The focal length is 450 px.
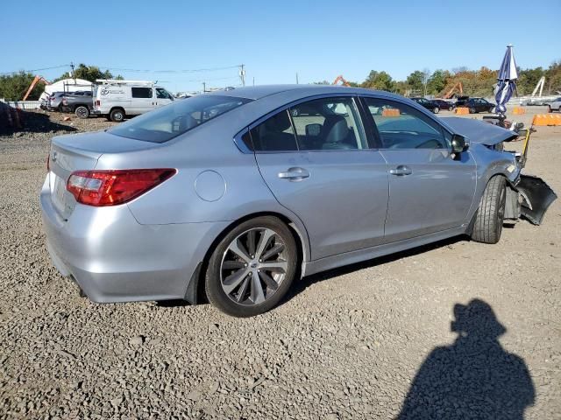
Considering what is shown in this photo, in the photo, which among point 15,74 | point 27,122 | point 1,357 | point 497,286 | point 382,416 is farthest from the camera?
point 15,74

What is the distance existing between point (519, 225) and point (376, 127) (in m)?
2.91

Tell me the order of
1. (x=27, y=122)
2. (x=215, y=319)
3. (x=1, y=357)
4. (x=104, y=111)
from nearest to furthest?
(x=1, y=357) < (x=215, y=319) < (x=27, y=122) < (x=104, y=111)

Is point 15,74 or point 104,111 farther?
point 15,74

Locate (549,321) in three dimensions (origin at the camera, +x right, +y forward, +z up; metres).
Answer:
(1.90, 3.21, -0.79)

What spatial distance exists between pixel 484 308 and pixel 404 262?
981 millimetres

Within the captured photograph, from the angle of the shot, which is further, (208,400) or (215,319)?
(215,319)

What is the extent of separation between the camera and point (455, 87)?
73.5 m

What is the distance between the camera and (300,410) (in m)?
2.30

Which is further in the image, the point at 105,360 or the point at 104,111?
the point at 104,111

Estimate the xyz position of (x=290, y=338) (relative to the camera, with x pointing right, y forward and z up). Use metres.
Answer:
(0.07, 2.97, -0.84)

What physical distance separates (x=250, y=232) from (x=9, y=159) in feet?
33.9

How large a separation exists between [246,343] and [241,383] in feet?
1.32

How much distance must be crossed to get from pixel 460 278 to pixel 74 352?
3062 millimetres

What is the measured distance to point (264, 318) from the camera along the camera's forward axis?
323 centimetres

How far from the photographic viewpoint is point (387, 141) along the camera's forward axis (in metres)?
3.81

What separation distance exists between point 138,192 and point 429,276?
8.56 ft

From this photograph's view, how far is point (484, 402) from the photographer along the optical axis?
2.38m

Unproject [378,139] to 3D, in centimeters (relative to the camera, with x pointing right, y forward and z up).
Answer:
(81, 375, 58)

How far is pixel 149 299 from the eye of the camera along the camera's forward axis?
2842 millimetres

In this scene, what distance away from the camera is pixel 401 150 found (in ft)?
12.5

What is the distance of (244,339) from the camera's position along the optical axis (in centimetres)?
295

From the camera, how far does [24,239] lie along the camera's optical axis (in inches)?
186
